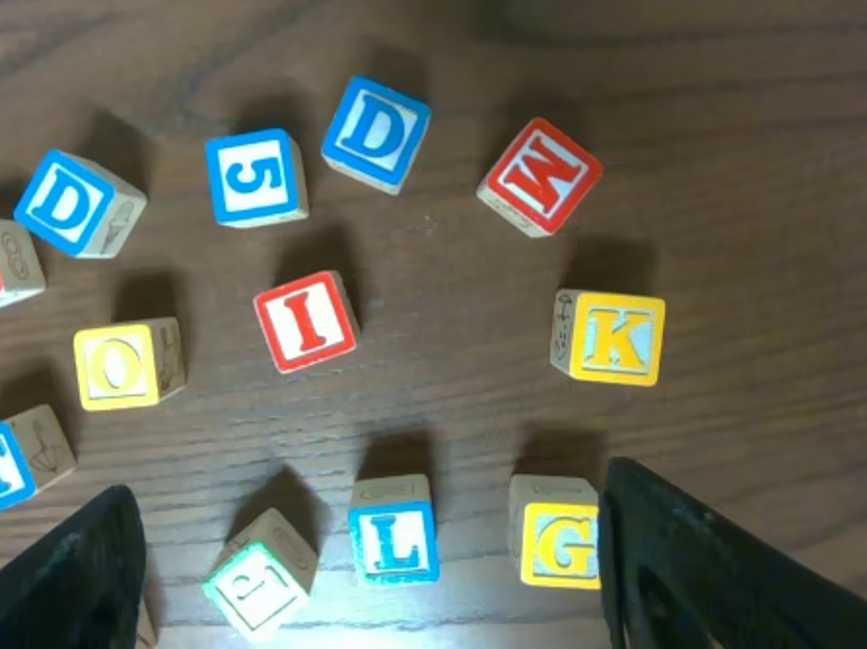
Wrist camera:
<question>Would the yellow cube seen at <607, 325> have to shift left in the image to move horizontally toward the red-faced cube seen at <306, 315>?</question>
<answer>Yes</answer>
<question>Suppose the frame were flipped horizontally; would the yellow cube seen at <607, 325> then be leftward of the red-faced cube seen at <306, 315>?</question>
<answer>Yes</answer>
